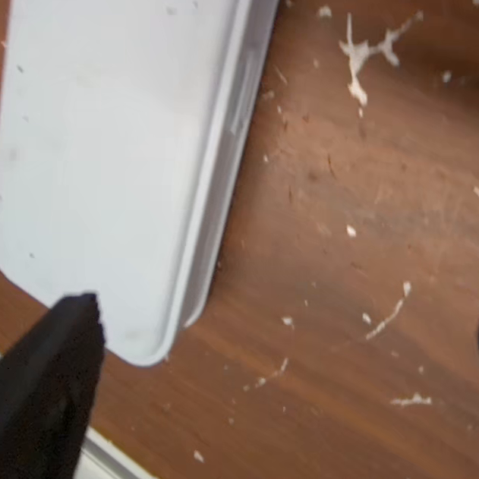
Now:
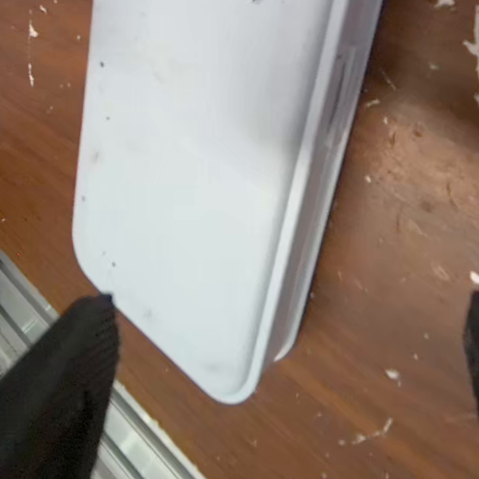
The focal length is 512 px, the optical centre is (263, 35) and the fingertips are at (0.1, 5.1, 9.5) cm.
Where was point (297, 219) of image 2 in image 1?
[207, 198]
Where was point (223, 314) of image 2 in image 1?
[140, 287]
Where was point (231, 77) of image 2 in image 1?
[148, 78]
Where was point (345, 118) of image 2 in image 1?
[247, 109]
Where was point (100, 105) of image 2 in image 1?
[18, 107]
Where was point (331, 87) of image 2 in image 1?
[235, 84]
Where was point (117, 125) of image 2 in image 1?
[36, 125]
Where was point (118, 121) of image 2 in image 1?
[37, 121]
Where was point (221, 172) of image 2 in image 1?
[138, 163]
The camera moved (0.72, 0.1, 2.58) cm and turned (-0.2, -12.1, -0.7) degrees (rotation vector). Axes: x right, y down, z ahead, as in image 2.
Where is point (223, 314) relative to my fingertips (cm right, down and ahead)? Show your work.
Same point in image 1: (140, 287)
Lens distortion: small
Without the rotation = (140, 287) rotated by (0.2, 12.1, 0.7) degrees = (248, 277)
Shift in y = 277 − 314 = -37 px
Pixels from centre = 277 − 35 = 242 px
Depth = (focal length × move down − pixels from centre × move ahead) / shift = (512 × 0.1 − 242 × 2.58) / (-37) = (51.2 − 624.36) / (-37) = -573.16 / (-37) = 15.5 cm
Right of the camera ≈ -1.2 cm
Down from the camera ≈ 7.9 cm
From the fingertips = (right, down, depth) − fingertips = (-1.2, 7.9, 15.5) − (0.1, 5.1, 9.5) = (-1.3, 2.8, 6.0) cm
Between the fingers? no
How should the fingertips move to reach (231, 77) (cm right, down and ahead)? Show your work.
Same point in image 1: (148, 78)
Lens distortion: small
Without the rotation = (148, 78) rotated by (0.2, 12.1, 0.7) degrees = (258, 74)
Shift in x = 258 − 231 = 27 px
Pixels from centre = 258 − 263 = -5 px
Depth = (focal length × move right − pixels from centre × move ahead) / shift = (512 × 0.72 − (-5) × 2.58) / 27 = (368.64 − (-12.9)) / 27 = 381.54 / 27 = 14.1 cm
Right of the camera = (x − centre x) × depth / focal length = (231 − 263) × 14.1 / 512 = -0.9 cm
Down from the camera = (y − centre y) × depth / focal length = (77 − 35) × 14.1 / 512 = 1.2 cm
From the fingertips = (right, down, depth) − fingertips = (-0.9, 1.2, 14.1) − (0.1, 5.1, 9.5) = (-1.0, -3.9, 4.6) cm
Between the fingers? no
